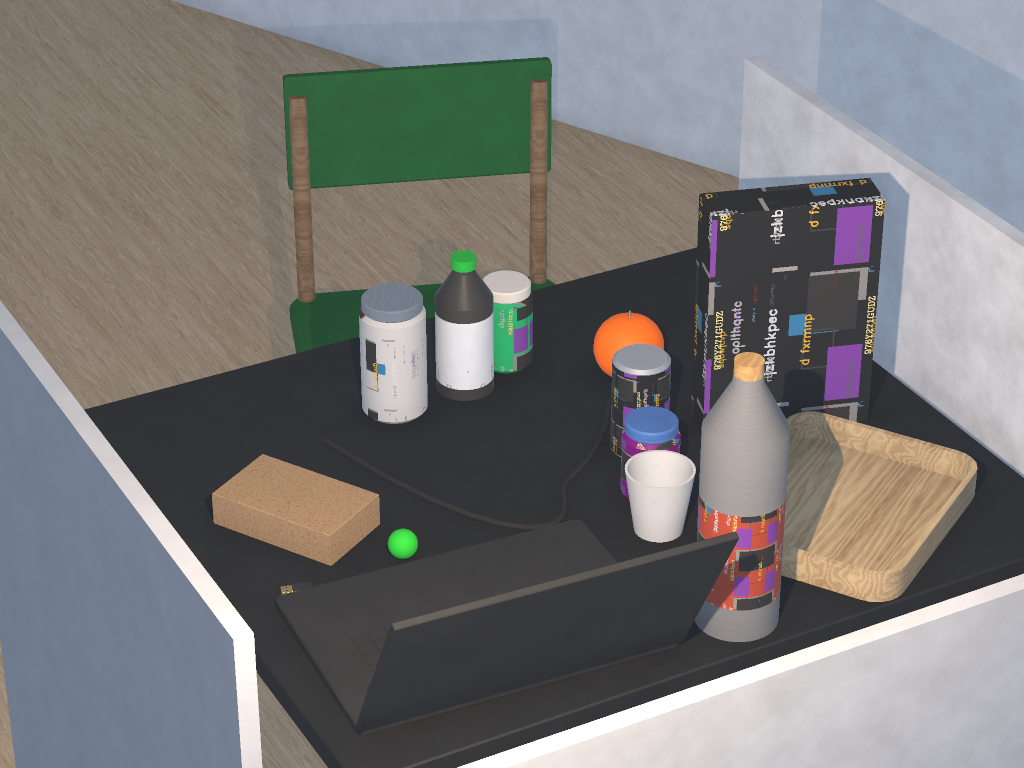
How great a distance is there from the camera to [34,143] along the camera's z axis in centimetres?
586.6

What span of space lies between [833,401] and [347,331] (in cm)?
132.3

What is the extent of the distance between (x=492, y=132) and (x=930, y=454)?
55.52 inches

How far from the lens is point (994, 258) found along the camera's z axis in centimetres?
301.1

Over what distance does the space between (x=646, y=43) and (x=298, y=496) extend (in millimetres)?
2980

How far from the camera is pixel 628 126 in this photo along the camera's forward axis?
5.845 metres

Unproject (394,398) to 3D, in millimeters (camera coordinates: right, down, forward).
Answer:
(-135, 17, 3085)

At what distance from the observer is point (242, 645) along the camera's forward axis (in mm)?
2394

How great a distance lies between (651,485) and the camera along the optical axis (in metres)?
2.930

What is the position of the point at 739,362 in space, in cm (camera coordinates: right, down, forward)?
(22.3, -2.1, 262.1)

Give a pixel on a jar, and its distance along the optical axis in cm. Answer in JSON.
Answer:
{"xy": [393, 353], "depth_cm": 305.4}

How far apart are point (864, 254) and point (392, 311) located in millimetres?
534

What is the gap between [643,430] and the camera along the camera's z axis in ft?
9.572

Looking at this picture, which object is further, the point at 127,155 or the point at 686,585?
the point at 127,155

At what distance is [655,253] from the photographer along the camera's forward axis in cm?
543.1

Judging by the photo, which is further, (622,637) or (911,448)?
(911,448)

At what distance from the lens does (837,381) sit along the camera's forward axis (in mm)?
3075

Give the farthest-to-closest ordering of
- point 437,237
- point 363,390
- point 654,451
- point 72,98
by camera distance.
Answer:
point 72,98
point 437,237
point 363,390
point 654,451
